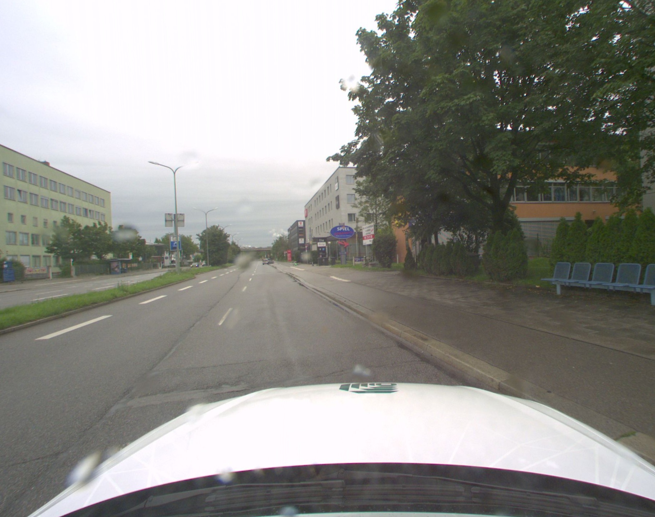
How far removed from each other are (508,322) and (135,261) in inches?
3283

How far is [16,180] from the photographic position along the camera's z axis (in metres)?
57.4

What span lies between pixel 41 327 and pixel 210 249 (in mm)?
61883

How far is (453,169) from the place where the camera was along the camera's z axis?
13.3 meters

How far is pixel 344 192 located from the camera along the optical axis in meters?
56.5

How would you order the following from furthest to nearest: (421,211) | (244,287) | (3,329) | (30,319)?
1. (244,287)
2. (421,211)
3. (30,319)
4. (3,329)

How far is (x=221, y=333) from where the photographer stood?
7491 mm

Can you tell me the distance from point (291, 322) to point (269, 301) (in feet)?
15.1

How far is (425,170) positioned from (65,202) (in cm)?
7827

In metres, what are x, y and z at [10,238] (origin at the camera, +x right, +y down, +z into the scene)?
(-45.40, -3.00, 55.98)

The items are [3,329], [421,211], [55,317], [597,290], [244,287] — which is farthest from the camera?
[244,287]

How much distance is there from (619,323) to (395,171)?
8633mm

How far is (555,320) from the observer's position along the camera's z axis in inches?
229

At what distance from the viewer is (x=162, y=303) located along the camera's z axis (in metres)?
13.9

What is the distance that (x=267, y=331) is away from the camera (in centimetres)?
767

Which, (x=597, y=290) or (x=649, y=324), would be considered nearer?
(x=649, y=324)

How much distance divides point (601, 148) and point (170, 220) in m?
37.5

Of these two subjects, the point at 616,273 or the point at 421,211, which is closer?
the point at 616,273

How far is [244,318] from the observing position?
9395mm

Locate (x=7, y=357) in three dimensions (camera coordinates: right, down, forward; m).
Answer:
(-5.36, 1.65, 6.60)

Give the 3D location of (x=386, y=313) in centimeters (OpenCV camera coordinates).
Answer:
(143, 127, 816)

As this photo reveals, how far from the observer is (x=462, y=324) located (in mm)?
6250

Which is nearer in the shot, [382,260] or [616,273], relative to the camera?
[616,273]
